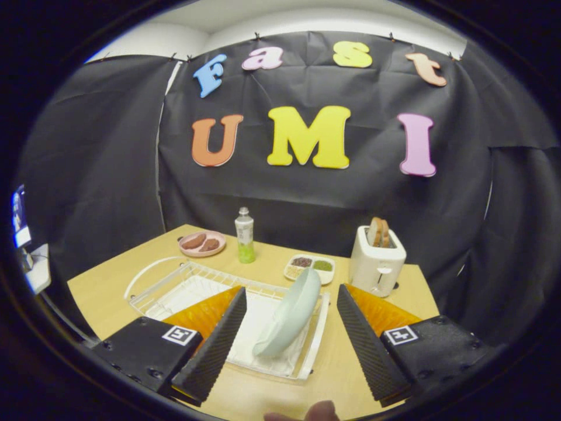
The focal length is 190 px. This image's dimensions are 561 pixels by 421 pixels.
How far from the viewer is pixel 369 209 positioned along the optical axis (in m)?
0.707

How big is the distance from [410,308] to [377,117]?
0.802 meters

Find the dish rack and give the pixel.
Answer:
[249,334]

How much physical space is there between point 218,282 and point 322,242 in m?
0.485

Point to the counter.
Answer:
(347, 375)

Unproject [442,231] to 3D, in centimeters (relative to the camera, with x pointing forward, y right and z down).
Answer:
(60.9, 72.6, 10.6)

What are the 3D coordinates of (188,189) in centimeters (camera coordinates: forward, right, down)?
(94.9, -51.1, -13.7)

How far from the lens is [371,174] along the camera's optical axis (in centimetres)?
67.3

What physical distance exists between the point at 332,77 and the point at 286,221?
0.796 meters

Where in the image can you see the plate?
(289,316)

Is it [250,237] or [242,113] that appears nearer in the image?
[250,237]

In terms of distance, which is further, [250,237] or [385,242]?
[250,237]

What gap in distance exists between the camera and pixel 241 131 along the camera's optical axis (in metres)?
0.789

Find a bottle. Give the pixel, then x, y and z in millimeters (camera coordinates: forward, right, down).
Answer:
[244,234], at (607, -119, 90)

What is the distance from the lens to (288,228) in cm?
83.3

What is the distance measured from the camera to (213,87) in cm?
75.2

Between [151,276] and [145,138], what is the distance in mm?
917

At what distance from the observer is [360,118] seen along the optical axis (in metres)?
0.632

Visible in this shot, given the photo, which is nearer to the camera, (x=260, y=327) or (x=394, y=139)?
(x=260, y=327)

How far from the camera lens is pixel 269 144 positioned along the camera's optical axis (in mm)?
769

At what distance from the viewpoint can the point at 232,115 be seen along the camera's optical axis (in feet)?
2.551
